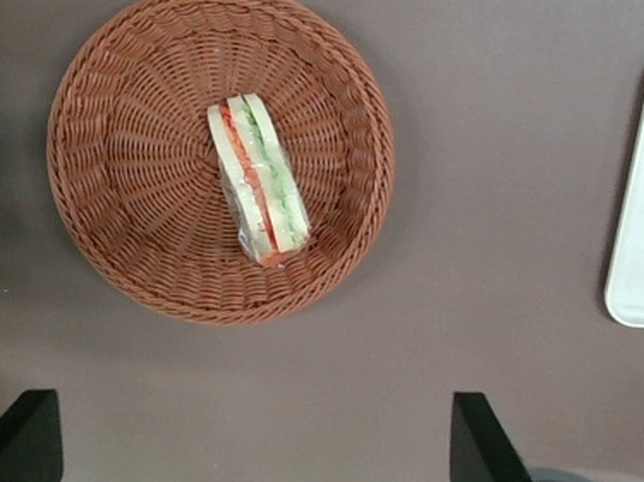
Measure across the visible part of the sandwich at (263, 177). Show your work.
True size ≈ 5.5 cm
Endpoints: (225, 190), (289, 169)
Apparent size = sqrt((289 - 225)^2 + (190 - 169)^2) = 67 px
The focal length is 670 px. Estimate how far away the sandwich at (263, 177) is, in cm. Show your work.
Depth = focal length * true size / apparent size = 670 * 5.5 / 67 = 55.0 cm
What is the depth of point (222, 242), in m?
0.622
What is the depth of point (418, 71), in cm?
59.3
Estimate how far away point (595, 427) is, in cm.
67.6
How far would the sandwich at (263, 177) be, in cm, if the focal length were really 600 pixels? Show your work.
Depth = focal length * true size / apparent size = 600 * 5.5 / 67 = 49.3 cm
